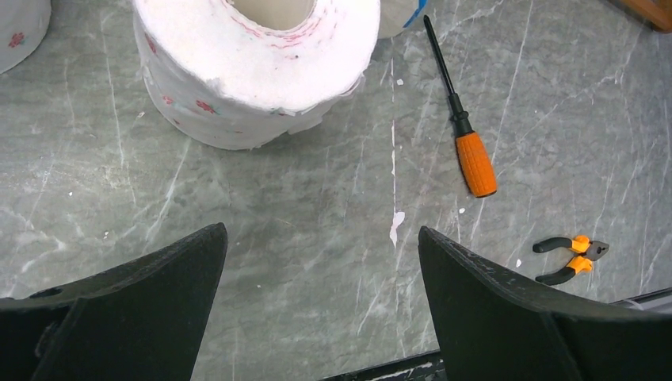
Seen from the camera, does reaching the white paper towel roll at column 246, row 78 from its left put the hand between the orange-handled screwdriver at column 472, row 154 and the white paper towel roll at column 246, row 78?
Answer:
no
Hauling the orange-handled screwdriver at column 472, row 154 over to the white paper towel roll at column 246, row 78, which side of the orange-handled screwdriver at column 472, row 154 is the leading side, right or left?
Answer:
left
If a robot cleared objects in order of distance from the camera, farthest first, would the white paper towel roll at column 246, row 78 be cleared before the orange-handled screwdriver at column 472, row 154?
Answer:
no
